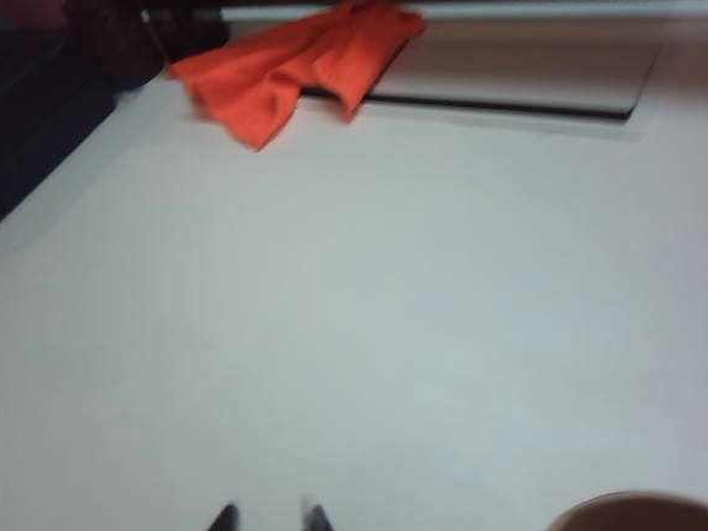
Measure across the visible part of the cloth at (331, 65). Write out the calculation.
Actual size ≈ 21.7 cm
Opposite edges: (208, 109), (416, 35)
Size in pixels = √((416 − 208)² + (109 − 35)²) = 221 px
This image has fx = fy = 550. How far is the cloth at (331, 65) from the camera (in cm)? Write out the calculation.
Distance from the camera = focal length × actual size / size in pixels = 550 × 21.7 / 221 = 54.0 cm
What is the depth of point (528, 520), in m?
0.25
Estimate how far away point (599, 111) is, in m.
0.41
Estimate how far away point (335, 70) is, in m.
0.51
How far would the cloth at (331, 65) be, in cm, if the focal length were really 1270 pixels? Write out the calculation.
Distance from the camera = focal length × actual size / size in pixels = 1270 × 21.7 / 221 = 124.7 cm
